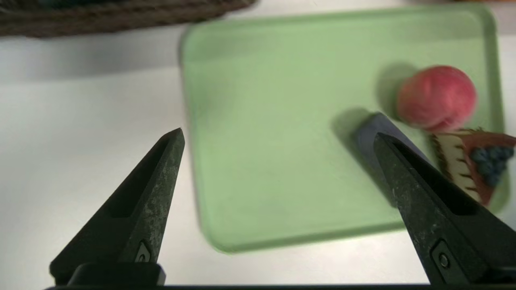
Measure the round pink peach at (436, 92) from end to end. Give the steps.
Real span ≈ 7.0 cm
Endpoints: (436, 66), (436, 132)
Span in the image = 132 − 66 = 66 px
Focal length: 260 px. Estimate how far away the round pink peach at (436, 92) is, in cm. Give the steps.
Depth = focal length × real span / span in the image = 260 × 7.0 / 66 = 27.6 cm
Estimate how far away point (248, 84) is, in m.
0.310
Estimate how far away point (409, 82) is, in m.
0.283
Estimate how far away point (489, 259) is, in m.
0.063
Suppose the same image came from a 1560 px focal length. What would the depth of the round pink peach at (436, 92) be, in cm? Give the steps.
Depth = focal length × real span / span in the image = 1560 × 7.0 / 66 = 165.5 cm
